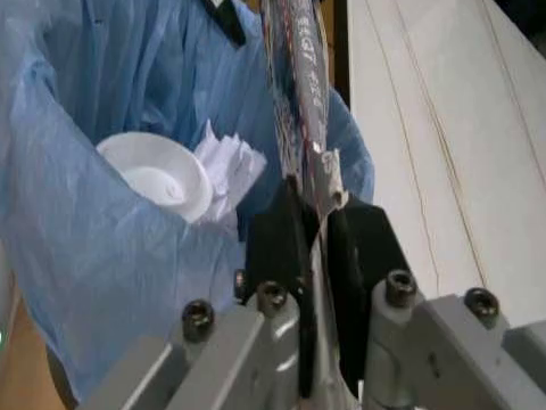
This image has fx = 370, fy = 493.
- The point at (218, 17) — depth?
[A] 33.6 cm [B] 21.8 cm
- A
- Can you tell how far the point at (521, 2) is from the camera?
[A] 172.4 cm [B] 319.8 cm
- A
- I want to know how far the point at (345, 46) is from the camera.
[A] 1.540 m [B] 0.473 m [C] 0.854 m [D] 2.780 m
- B
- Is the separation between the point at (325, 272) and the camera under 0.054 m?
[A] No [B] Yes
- A
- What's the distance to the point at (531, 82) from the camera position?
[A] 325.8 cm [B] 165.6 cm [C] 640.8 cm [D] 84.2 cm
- D
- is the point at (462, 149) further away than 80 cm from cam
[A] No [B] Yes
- A
